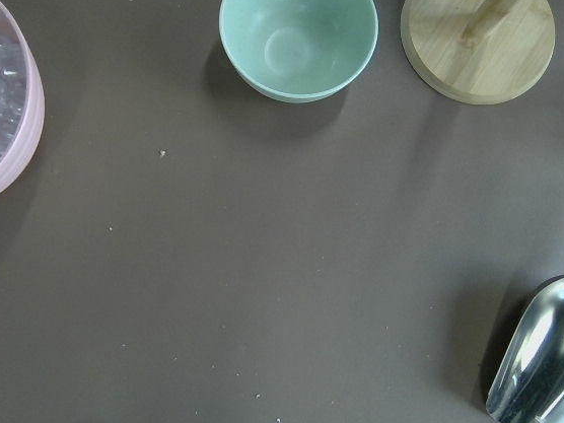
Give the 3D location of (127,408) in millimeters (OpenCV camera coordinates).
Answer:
(-131, 167, 394)

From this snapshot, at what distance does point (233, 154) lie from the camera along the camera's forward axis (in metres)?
0.433

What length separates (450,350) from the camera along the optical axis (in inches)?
16.53

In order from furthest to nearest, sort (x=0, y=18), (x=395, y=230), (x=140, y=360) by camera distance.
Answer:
1. (x=395, y=230)
2. (x=140, y=360)
3. (x=0, y=18)

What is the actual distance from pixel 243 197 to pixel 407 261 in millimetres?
159

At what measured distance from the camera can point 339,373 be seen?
0.410 meters

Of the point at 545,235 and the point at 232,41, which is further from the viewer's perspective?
the point at 545,235

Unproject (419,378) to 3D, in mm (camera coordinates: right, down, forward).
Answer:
(120, 147, 414)

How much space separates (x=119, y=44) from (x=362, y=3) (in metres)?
0.228

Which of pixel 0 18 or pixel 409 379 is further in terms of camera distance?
pixel 409 379

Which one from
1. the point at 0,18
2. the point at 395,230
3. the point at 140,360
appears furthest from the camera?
the point at 395,230

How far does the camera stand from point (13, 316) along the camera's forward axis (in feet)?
1.308

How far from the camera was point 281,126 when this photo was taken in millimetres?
440

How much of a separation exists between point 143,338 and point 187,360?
0.043 m

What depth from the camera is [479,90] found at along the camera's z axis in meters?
0.447

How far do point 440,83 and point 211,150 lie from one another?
0.225 meters

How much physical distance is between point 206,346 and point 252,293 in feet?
0.197

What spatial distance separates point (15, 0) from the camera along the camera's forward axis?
0.442m

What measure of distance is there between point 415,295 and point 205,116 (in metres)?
0.253

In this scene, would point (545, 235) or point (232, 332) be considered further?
point (545, 235)

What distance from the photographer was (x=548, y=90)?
1.520ft

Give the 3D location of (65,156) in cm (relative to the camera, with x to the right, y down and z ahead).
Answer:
(-19.8, -5.0, 42.3)

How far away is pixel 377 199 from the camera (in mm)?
436
